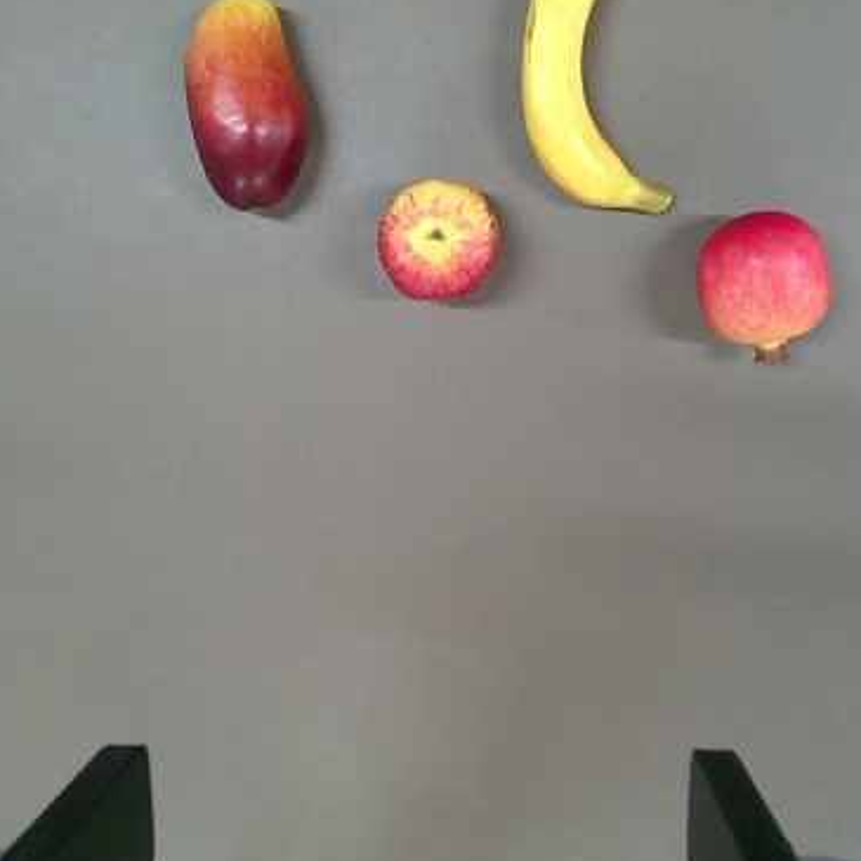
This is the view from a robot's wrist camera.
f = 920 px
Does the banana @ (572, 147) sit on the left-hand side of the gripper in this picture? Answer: no
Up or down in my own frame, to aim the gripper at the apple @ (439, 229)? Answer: up
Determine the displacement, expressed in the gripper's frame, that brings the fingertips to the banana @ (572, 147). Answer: 64 millimeters to the right, then 205 millimeters up, then 382 millimeters forward
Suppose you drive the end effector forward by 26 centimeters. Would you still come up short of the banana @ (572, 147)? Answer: yes
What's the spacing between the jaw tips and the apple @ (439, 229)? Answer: 397 millimeters
